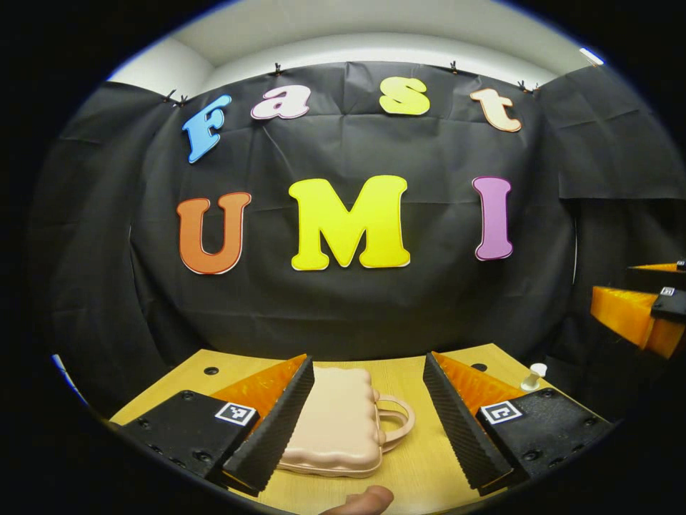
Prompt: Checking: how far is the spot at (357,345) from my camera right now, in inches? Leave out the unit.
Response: 24.9

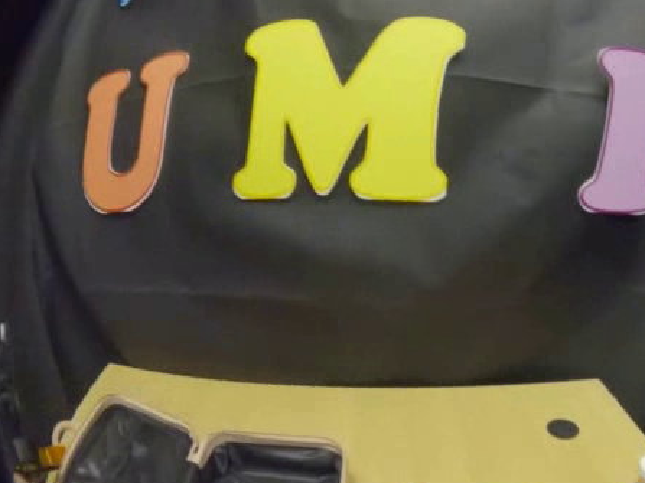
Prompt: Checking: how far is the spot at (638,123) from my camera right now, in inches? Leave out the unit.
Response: 24.6

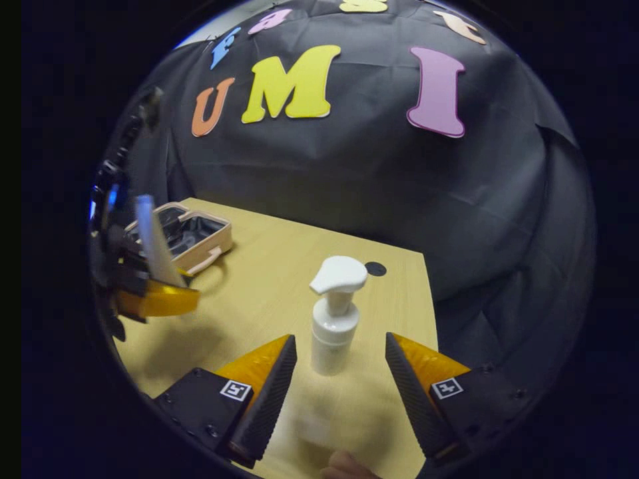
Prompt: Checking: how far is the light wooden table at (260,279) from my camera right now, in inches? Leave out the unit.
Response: 17.9

